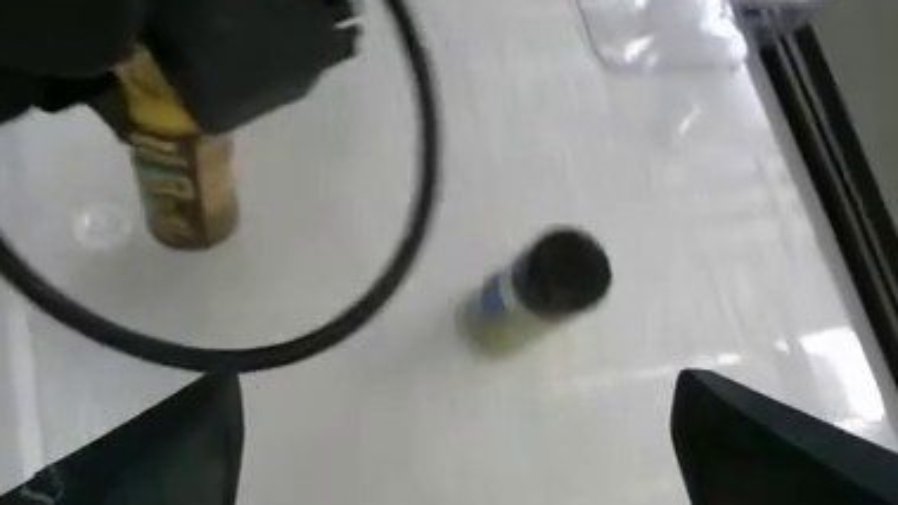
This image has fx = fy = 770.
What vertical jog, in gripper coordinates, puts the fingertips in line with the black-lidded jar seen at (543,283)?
Down 7.7 cm.
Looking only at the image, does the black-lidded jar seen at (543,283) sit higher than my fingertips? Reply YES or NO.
YES.
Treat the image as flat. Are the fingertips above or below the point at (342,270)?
Below.
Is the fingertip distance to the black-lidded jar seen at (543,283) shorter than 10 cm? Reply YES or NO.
NO.
